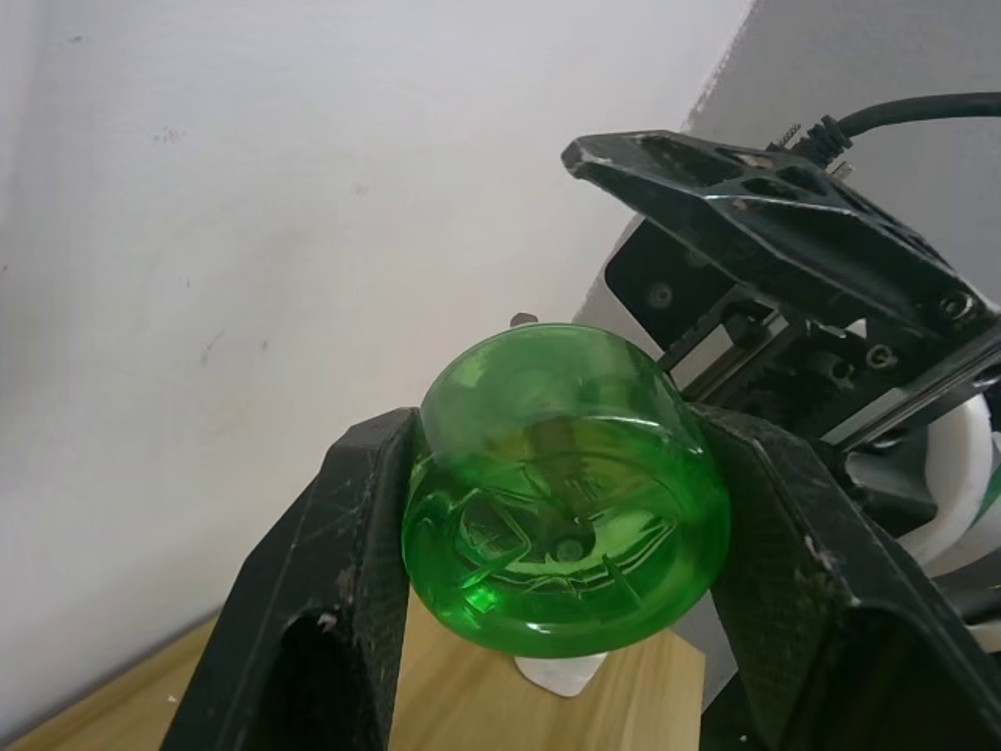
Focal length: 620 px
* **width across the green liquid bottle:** 41 mm
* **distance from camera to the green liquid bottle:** 78 mm
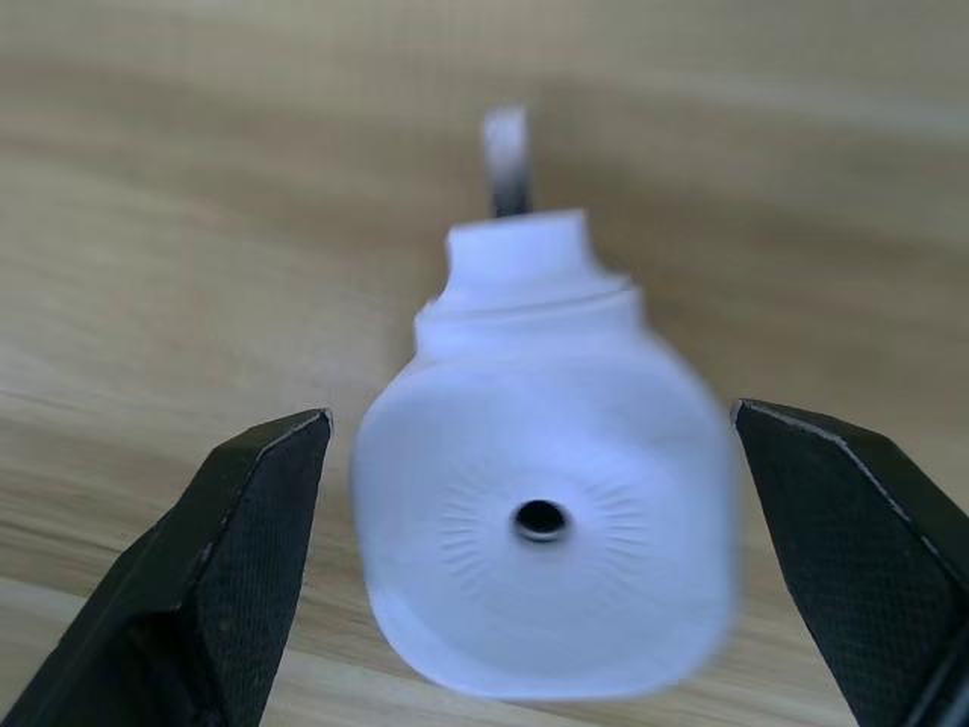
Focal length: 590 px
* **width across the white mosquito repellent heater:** 48 mm
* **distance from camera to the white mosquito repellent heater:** 85 mm
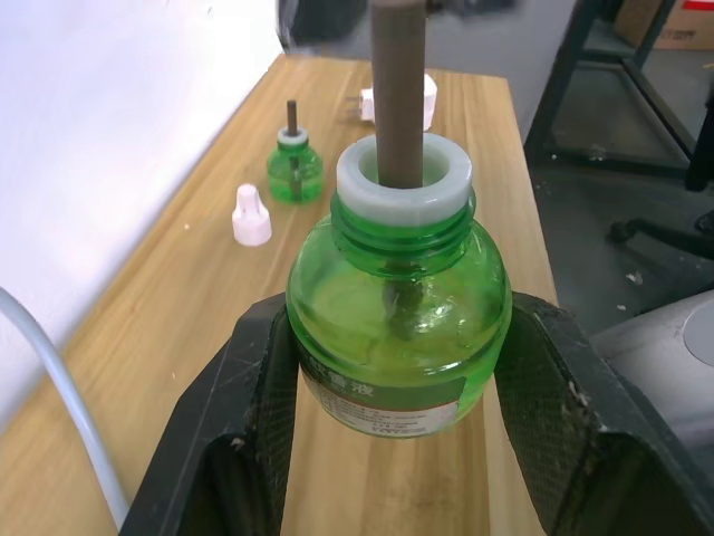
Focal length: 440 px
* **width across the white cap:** 25 mm
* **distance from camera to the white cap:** 305 mm
